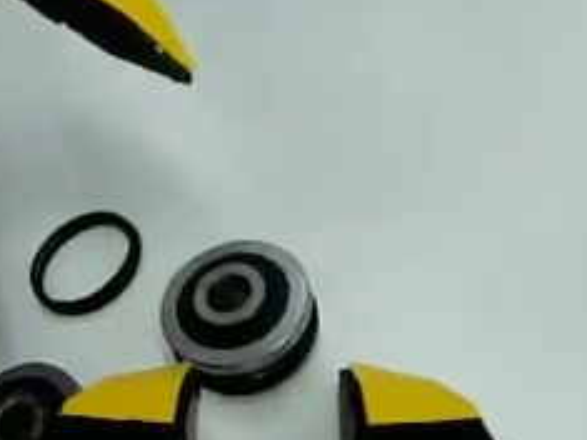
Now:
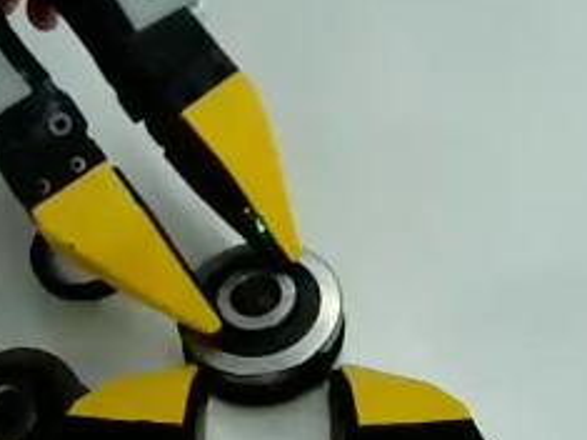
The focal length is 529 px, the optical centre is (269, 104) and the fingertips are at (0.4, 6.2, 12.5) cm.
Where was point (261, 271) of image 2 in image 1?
[233, 268]
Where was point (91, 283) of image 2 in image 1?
[86, 298]
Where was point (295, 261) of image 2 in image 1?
[263, 255]
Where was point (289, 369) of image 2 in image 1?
[267, 358]
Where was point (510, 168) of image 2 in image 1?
[480, 144]
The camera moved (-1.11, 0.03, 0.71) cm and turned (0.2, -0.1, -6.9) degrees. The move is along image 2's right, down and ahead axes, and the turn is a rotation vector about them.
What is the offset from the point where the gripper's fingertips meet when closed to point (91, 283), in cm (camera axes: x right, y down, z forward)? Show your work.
In image 1: (86, 298)
Lens distortion: too large to triangulate
Depth by eye: about 15.3 cm
Right of the camera: about -5.6 cm
Down from the camera: about 5.6 cm
Offset = (right, down, depth) - fingertips = (-5.6, 5.6, 15.3) - (0.4, 6.2, 12.5) = (-6.0, -0.6, 2.8) cm
Between the fingers? no
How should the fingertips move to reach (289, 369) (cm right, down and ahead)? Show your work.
In image 1: (267, 358)
Lens distortion: significant, but it mostly cancels in the depth
Corrected for the turn = (267, 358) rotated by (-0.2, 0.1, 6.9) degrees = (237, 358)
Shift in x = 237 - 289 = -52 px
Pixels from centre = 237 - 269 = -32 px
Depth = (focal length * move right - pixels from centre * move ahead) / shift = (529 * (-1.11) - (-32) * 0.71) / (-52) = (-587.19 - (-22.72)) / (-52) = -564.47 / (-52) = 10.9 cm
Right of the camera: about 0.4 cm
Down from the camera: about 6.0 cm
Offset = (right, down, depth) - fingertips = (0.4, 6.0, 10.9) - (0.4, 6.2, 12.5) = (0.0, -0.2, -1.6) cm
Between the fingers? yes
